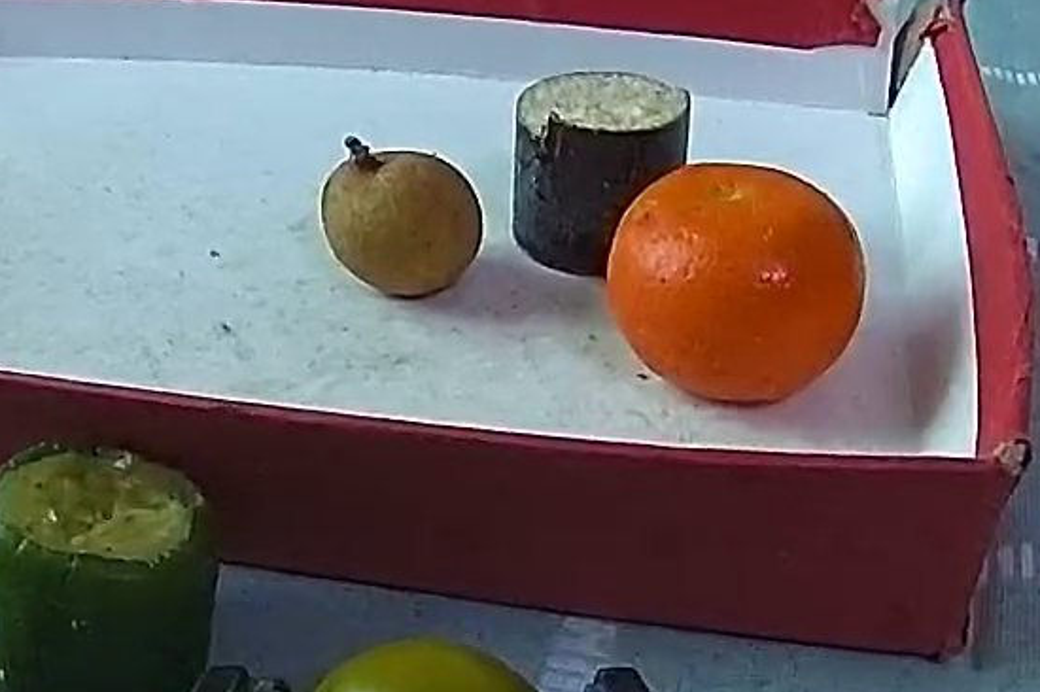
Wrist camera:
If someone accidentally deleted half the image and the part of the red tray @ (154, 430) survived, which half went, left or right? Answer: right
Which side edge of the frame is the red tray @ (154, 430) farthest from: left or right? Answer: right
